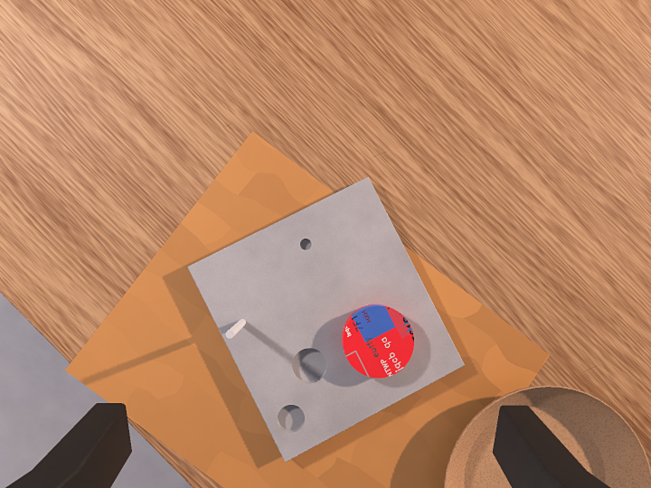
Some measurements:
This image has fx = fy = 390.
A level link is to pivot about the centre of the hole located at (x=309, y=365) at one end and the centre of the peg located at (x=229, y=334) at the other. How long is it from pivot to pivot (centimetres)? 6 cm
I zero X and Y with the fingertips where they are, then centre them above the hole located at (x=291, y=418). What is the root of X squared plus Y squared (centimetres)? 8 cm
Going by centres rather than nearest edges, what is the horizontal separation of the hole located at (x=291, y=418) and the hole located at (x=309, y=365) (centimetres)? 4 cm
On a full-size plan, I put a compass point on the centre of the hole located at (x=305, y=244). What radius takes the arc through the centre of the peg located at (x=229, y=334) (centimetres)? 8 cm
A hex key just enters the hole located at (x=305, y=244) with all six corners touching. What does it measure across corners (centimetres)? 1 cm
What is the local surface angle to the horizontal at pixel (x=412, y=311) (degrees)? 0°
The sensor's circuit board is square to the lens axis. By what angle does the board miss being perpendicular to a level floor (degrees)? 86°
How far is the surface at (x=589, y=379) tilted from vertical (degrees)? 90°
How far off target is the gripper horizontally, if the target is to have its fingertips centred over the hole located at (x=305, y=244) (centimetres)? 6 cm
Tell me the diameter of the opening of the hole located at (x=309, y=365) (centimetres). 3 cm
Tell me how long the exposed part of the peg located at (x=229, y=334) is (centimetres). 5 cm
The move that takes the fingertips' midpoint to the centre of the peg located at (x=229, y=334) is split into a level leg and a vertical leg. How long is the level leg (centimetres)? 5 cm
